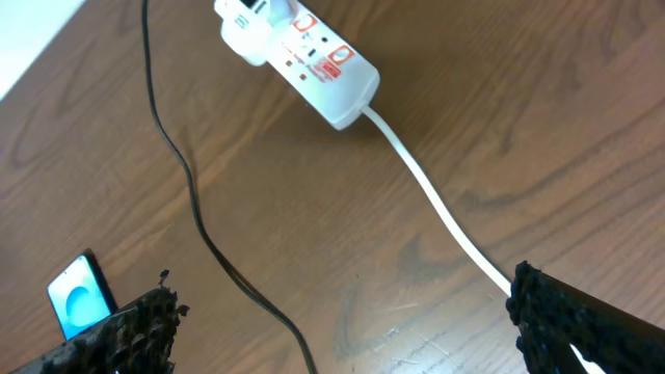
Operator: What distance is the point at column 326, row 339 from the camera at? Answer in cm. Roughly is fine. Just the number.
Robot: 31
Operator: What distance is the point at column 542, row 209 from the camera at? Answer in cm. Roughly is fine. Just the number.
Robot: 27
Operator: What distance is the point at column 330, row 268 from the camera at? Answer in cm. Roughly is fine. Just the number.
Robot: 31
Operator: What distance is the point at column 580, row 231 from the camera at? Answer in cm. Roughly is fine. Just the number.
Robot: 26
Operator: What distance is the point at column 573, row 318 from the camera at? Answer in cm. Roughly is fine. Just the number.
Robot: 7
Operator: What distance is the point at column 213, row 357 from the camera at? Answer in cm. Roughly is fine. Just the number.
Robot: 33
